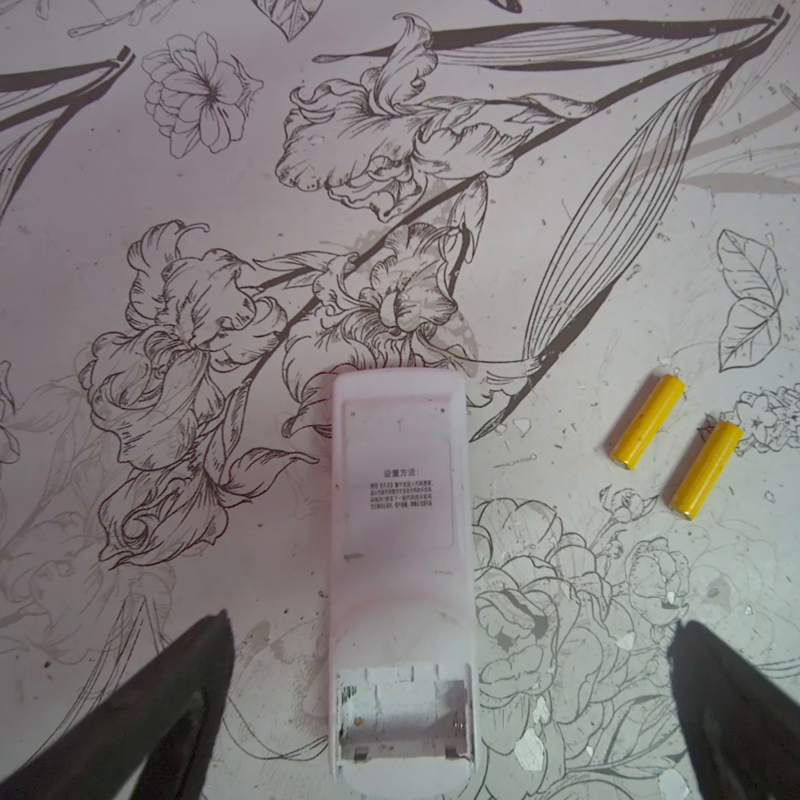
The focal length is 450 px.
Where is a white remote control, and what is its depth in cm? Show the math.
Position in the image: (401, 527)
Opposite edges: (328, 585), (473, 582)
Size in the image = √((473 - 328)² + (585 - 582)²) = 145 px
Real size ≈ 5.5 cm
Depth = focal length × real size / size in the image = 450 × 5.5 / 145 = 17.1 cm
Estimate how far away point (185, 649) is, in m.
0.083
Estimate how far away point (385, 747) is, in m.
0.169
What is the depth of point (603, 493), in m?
0.195
